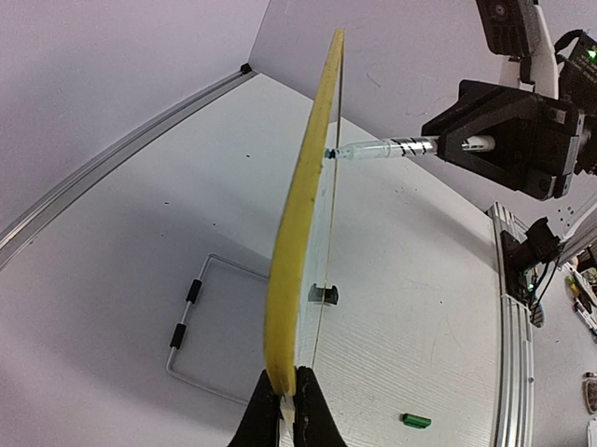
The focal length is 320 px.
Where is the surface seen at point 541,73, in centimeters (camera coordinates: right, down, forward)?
(17.4, -10.1, 15.7)

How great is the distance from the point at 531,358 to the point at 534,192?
19.71 inches

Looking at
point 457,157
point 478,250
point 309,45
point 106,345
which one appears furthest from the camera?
point 309,45

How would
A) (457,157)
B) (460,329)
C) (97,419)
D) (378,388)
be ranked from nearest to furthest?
(457,157)
(97,419)
(378,388)
(460,329)

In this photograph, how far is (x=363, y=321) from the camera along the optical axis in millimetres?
404

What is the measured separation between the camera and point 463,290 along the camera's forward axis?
0.510 meters

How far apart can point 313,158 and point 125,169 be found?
1.419ft

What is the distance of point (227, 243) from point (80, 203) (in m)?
0.211

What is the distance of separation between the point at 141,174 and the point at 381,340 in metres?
0.412

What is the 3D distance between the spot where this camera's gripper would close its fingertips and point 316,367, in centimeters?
28.1

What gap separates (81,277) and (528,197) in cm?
94.5

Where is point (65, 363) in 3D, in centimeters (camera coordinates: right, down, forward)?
(-23.1, 15.0, 24.6)

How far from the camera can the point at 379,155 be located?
0.499 feet

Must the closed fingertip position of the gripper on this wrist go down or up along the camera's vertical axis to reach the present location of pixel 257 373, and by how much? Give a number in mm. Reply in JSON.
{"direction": "down", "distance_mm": 119}

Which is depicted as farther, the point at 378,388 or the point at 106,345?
the point at 378,388

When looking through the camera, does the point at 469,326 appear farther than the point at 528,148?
Yes

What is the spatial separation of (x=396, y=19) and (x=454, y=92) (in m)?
0.206

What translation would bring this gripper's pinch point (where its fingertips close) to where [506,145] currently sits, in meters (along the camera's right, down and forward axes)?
(0.144, -0.100, 0.082)

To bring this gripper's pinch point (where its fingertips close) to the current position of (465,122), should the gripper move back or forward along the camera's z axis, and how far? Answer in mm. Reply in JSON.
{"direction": "forward", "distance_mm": 63}

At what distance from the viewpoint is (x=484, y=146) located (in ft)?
0.581

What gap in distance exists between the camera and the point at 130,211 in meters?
0.385

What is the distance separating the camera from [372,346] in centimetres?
38.4

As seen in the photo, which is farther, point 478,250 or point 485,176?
point 478,250

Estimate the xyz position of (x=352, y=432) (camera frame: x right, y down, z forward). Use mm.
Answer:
(71, 247, 304)

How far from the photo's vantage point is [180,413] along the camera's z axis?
26.4 cm

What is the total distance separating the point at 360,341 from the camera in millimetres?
385

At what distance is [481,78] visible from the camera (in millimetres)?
558
